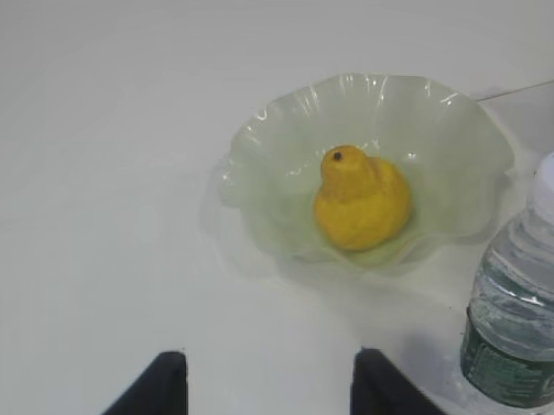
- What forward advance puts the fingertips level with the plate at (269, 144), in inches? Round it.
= 15
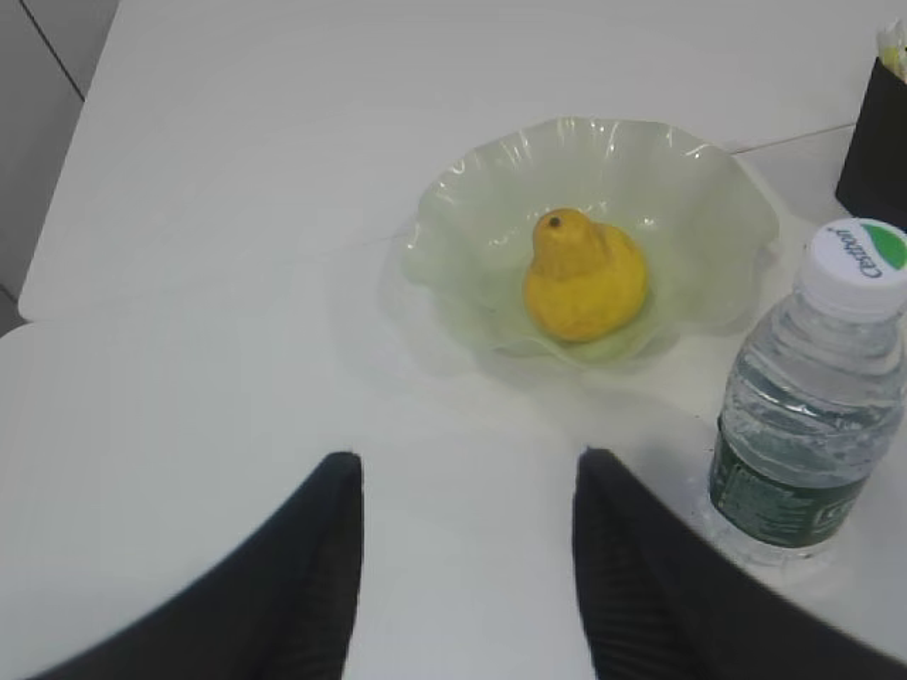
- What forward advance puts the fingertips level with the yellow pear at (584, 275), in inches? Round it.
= 11
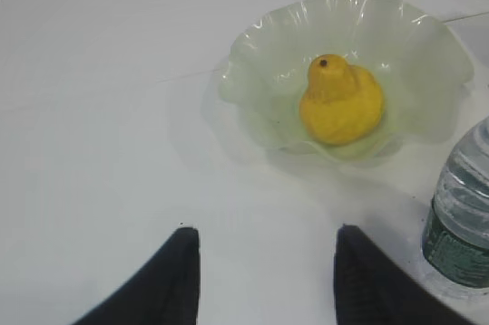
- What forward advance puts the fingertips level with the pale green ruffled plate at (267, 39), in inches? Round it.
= 14
